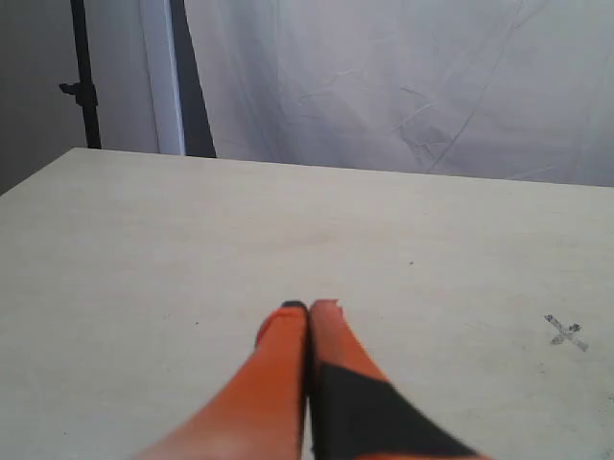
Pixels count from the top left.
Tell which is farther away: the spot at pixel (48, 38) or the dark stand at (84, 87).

the spot at pixel (48, 38)

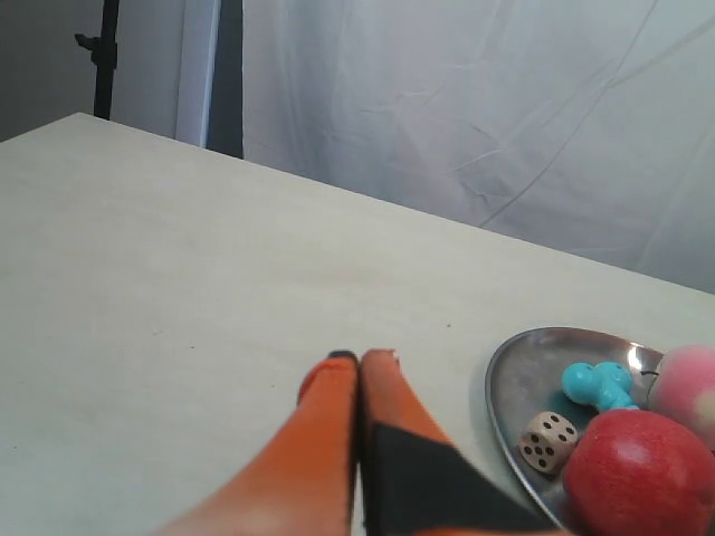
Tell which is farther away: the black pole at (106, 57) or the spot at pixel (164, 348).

the black pole at (106, 57)

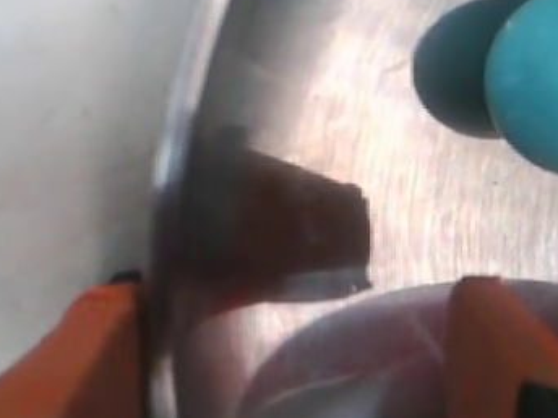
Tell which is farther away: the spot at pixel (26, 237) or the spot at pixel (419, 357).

the spot at pixel (419, 357)

